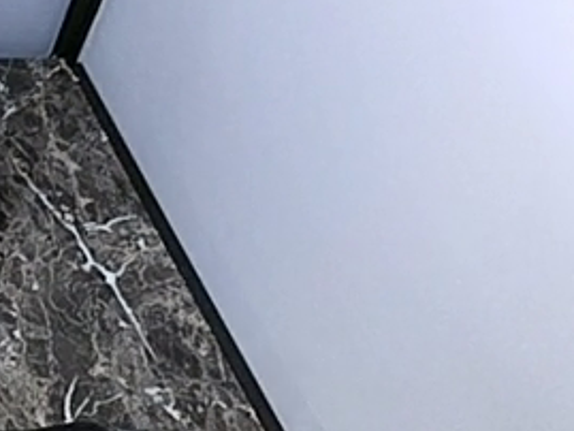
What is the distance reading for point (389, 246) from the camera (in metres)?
0.643

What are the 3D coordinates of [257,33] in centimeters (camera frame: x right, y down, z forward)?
(-2.8, -18.5, 73.2)

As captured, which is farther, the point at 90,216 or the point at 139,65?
the point at 139,65

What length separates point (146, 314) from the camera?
2.429ft

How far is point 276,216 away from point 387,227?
13.8 centimetres

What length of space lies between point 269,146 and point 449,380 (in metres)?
0.293

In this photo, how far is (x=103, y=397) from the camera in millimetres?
651

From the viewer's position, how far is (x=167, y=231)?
2.746 ft

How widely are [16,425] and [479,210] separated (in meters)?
0.421

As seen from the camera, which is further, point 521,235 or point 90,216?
point 90,216

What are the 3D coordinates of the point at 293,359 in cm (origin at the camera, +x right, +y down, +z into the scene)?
(0.9, 14.6, 74.1)

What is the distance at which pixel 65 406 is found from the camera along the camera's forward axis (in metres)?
0.621

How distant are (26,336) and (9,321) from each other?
0.071 ft

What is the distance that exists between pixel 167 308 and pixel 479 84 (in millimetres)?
394

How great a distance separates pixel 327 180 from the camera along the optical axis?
68.6 centimetres

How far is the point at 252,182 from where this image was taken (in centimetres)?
76.2

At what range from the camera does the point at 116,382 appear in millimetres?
667

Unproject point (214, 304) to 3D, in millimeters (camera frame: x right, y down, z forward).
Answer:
(-78, 98, 803)

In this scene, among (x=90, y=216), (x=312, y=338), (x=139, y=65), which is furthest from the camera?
(x=139, y=65)

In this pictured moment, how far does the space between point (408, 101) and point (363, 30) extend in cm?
7.8

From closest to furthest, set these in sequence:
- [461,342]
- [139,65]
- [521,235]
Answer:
1. [521,235]
2. [461,342]
3. [139,65]

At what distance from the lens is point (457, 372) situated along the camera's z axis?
0.602m
